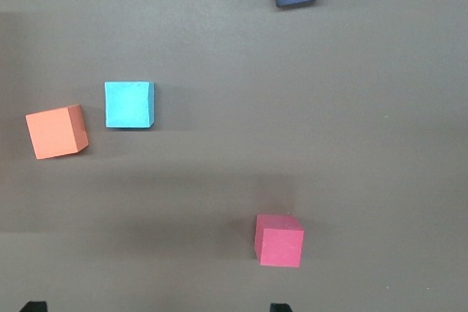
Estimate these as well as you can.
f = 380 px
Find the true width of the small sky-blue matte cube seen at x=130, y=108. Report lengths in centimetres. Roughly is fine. roughly 6 centimetres
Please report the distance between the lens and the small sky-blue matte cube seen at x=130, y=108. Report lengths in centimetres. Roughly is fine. I'd estimate 50 centimetres.
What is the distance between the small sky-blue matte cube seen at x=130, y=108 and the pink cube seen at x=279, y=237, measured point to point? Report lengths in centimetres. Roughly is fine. Just about 28 centimetres.
